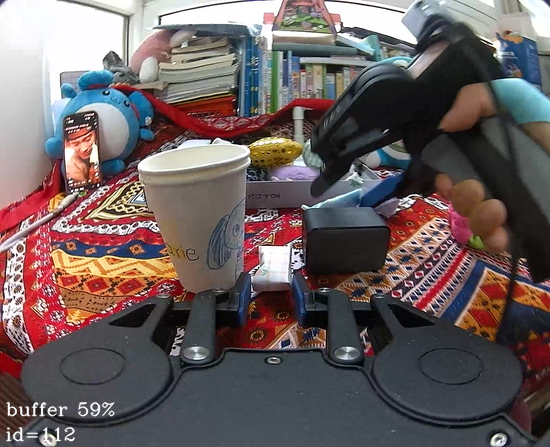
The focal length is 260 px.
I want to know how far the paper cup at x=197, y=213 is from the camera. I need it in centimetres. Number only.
14.5
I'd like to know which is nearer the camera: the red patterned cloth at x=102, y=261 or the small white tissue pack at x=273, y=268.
small white tissue pack
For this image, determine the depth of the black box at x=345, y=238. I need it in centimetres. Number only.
18.3
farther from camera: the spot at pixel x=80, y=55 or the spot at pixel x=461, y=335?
spot at pixel x=80, y=55
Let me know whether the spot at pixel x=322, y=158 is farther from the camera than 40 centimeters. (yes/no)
No.
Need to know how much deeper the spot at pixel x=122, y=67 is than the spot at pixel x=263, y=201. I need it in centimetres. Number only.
23.8
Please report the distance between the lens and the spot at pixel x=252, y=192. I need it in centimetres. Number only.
29.1
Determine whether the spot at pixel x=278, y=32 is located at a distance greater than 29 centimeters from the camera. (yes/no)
Yes.
